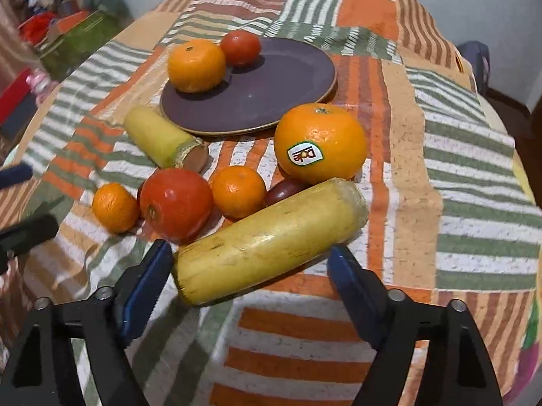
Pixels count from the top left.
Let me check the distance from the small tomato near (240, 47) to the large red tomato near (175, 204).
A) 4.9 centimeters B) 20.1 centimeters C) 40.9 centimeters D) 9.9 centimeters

B

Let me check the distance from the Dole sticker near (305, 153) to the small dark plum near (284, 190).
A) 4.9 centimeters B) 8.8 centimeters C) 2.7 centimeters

C

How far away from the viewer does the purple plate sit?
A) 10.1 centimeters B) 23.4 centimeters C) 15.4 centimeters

B

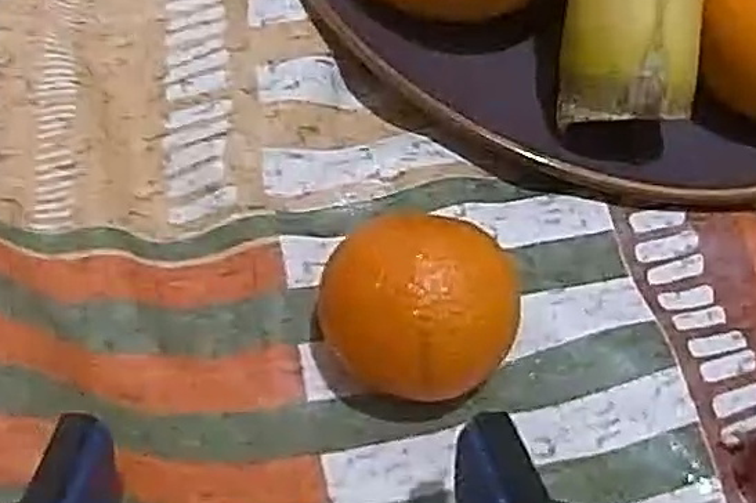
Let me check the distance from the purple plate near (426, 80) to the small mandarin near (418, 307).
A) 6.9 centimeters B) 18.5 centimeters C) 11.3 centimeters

A

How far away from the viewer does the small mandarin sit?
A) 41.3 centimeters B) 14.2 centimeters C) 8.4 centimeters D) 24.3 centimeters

B

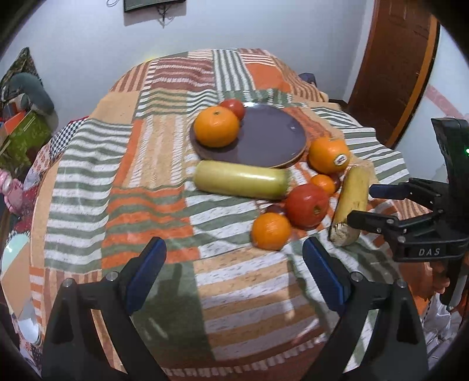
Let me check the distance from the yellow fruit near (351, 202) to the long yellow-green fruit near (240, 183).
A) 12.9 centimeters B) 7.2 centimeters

A

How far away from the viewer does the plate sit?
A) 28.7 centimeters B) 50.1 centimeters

A

